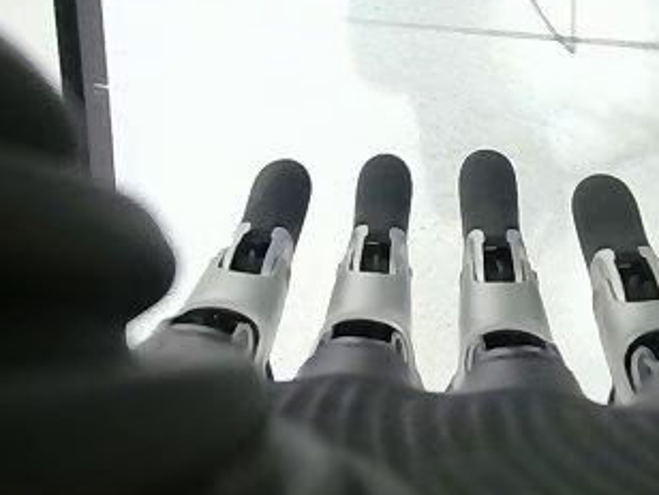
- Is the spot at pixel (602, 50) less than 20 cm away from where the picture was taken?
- No
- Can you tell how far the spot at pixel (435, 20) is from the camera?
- 56.2 cm
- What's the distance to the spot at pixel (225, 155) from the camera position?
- 67.4 cm
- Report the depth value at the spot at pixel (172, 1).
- 62.9 cm
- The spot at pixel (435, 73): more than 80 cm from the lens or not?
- No
